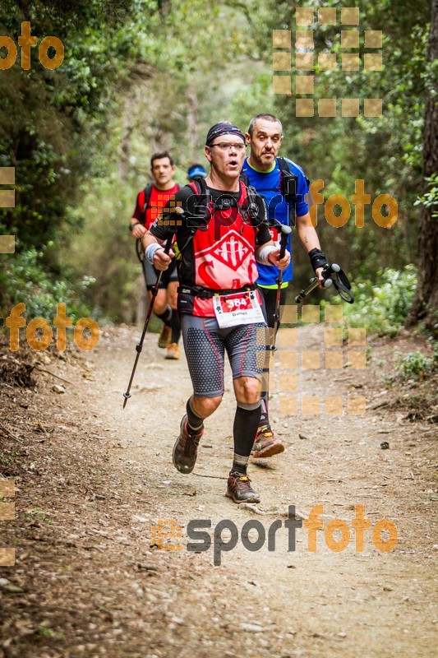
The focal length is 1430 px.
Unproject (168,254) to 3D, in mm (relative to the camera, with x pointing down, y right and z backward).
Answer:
(-518, -355, -9961)

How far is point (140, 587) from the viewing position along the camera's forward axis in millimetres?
6781

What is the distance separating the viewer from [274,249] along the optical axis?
10102mm

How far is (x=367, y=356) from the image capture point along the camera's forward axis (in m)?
20.4

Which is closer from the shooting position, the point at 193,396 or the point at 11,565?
the point at 11,565

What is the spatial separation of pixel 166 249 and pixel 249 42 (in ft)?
116

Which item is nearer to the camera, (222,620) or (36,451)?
(222,620)

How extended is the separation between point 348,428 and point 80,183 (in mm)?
15834

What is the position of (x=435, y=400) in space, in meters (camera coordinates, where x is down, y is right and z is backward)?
(0.74, 2.26, -14.97)

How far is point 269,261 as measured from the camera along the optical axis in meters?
10.3

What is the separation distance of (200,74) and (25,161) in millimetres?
35915

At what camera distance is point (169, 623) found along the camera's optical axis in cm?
621

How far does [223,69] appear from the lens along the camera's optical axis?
52.5 metres

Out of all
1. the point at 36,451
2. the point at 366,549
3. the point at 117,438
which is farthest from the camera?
the point at 117,438

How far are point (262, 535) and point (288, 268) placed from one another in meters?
4.18

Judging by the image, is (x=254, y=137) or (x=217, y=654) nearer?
(x=217, y=654)

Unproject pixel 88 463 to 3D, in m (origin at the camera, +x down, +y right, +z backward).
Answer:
(1.05, -1.02, -11.16)

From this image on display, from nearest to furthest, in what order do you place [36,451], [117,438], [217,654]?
[217,654], [36,451], [117,438]

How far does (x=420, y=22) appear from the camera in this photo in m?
24.4

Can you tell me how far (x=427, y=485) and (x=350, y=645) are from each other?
5039mm

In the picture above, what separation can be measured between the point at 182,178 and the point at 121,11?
4426cm

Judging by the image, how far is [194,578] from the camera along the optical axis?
24.0 feet

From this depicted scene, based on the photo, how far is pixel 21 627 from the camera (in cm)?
563
